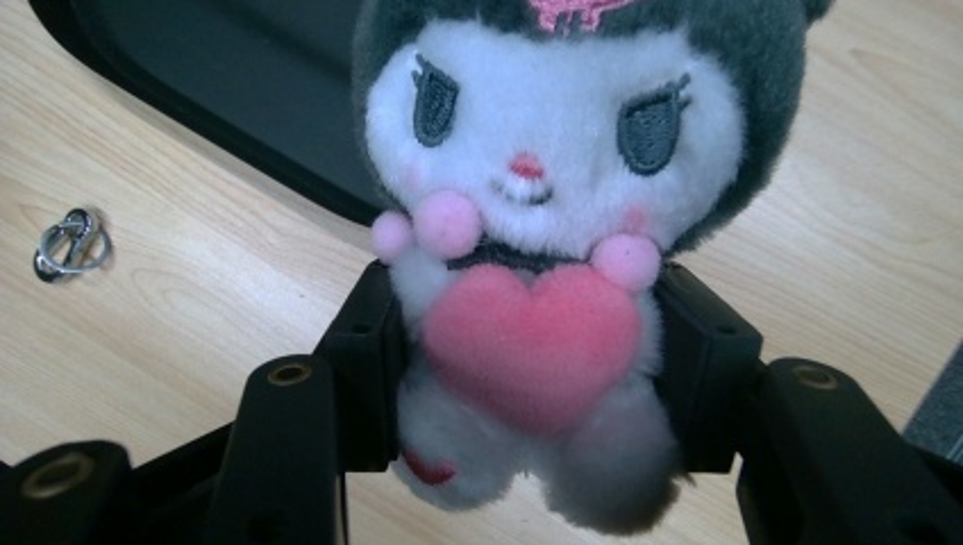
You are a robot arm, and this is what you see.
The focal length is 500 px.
| the carabiner clip located at (78, 232) grip opening (cm) | 2.8 |
| length (the carabiner clip located at (78, 232)) (cm) | 4.3 |
| the small plush toy located at (537, 91)-the carabiner clip located at (78, 232) closer to camera | small plush toy |
| the carabiner clip located at (78, 232) → the small plush toy located at (537, 91) length (cm) | 30.9 |
